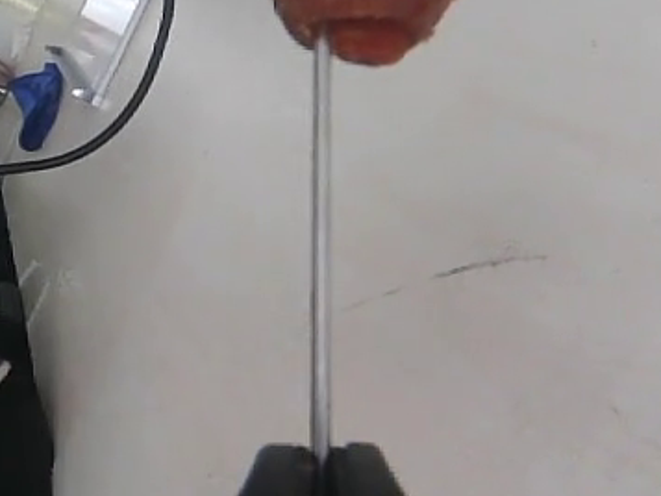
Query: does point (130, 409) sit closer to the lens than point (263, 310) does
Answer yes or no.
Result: no
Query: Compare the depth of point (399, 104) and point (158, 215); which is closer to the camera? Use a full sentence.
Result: Comparing point (399, 104) and point (158, 215), the smaller distance from the camera belongs to point (399, 104).
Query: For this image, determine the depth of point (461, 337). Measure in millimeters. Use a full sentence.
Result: Point (461, 337) appears at a camera distance of 382 mm.
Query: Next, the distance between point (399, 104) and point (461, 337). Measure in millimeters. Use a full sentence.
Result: The segment joining point (399, 104) and point (461, 337) has a length of 166 mm.
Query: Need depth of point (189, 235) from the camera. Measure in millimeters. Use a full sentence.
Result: In this image, the depth of point (189, 235) is roughly 701 mm.
